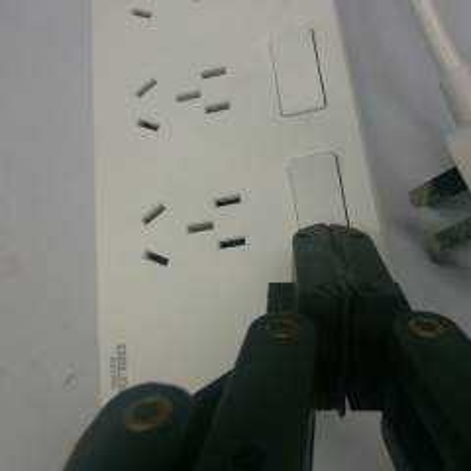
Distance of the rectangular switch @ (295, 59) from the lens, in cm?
13.2 centimetres
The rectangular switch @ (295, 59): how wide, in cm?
1.4 centimetres
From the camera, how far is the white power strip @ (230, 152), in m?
0.129 metres
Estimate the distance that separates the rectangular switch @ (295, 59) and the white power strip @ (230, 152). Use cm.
3.5 centimetres
